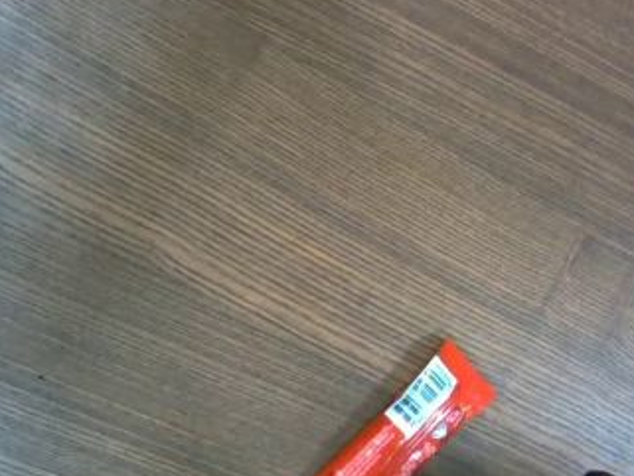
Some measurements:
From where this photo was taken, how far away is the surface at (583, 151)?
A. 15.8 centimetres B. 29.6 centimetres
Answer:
B
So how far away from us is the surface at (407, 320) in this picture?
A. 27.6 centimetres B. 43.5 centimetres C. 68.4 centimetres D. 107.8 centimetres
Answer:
A
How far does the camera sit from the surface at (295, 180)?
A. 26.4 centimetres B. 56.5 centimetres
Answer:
A
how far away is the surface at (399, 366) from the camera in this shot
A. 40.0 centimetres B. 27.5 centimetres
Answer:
B
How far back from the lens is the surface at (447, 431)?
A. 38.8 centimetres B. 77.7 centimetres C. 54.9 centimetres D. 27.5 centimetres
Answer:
D
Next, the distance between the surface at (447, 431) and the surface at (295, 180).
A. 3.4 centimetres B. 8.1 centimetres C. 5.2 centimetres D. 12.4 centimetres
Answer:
D
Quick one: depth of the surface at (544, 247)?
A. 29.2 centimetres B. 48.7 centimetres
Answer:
A
